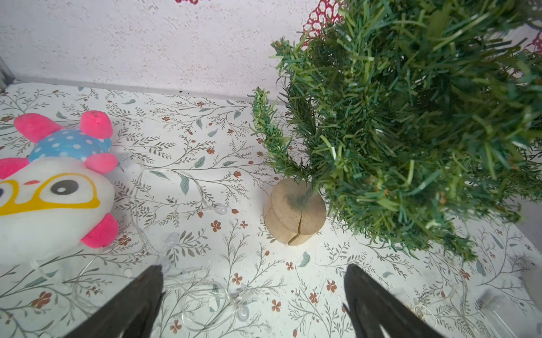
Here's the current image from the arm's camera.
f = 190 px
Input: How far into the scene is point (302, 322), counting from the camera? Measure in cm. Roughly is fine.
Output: 25 cm.
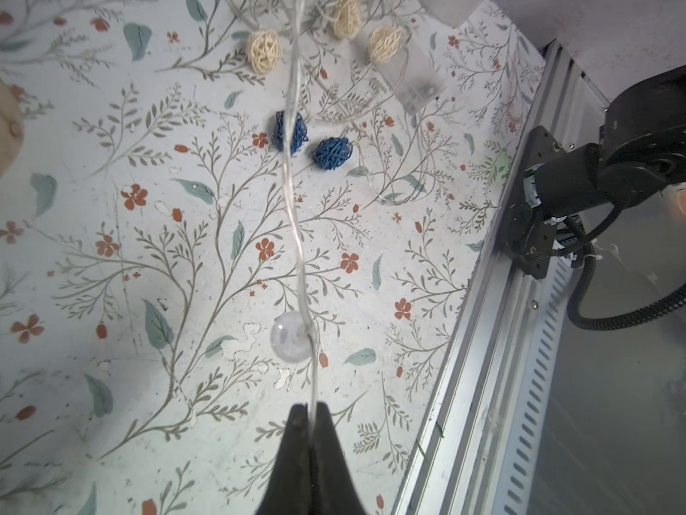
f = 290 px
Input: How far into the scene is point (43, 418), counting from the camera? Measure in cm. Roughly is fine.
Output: 14 cm.
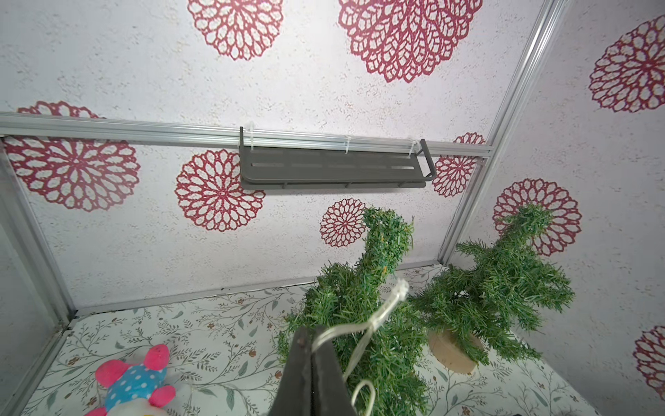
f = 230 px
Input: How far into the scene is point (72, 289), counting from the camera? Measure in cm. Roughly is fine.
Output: 57 cm.
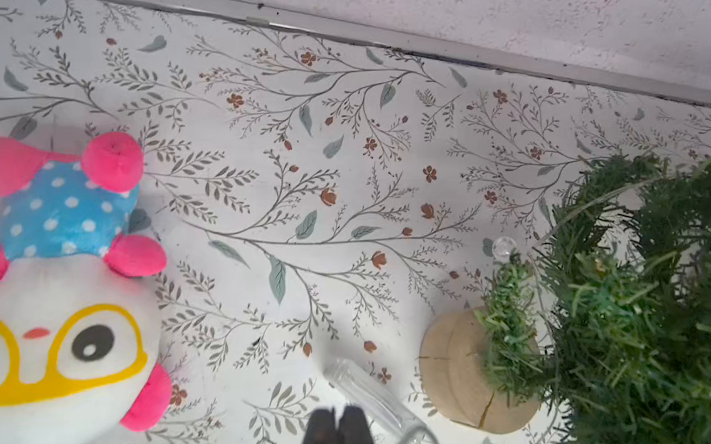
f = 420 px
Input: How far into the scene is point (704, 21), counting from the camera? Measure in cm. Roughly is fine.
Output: 50 cm.
